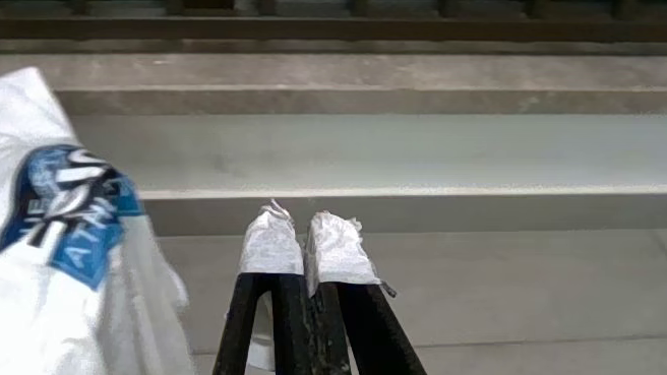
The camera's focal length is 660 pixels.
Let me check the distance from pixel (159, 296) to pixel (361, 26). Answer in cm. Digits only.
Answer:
50.6
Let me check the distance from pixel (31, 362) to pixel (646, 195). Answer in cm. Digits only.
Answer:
95.6
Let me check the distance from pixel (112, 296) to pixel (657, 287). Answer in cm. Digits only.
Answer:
84.4
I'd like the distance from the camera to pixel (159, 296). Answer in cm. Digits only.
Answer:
56.4
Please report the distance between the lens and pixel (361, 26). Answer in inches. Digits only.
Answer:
36.2
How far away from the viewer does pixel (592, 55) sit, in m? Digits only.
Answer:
0.994
